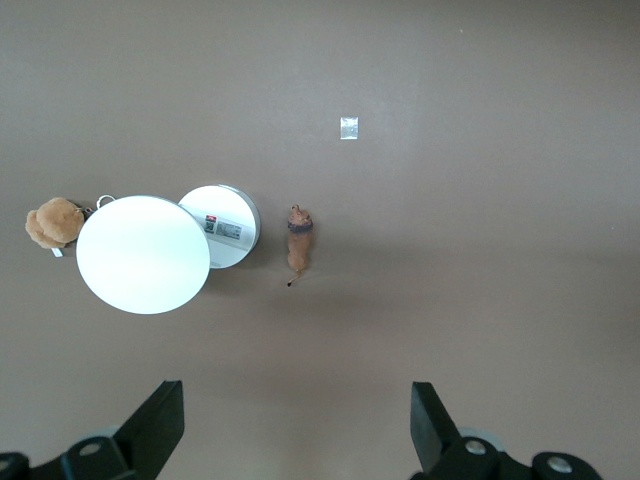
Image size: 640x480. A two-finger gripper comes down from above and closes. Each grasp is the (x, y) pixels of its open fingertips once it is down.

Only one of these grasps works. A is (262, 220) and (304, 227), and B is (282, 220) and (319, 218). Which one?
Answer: B

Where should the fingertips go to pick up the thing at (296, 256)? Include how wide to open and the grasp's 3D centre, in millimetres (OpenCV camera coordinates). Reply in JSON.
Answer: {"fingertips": [[281, 237], [317, 240]], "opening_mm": 50, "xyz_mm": [-32, -7, 529]}

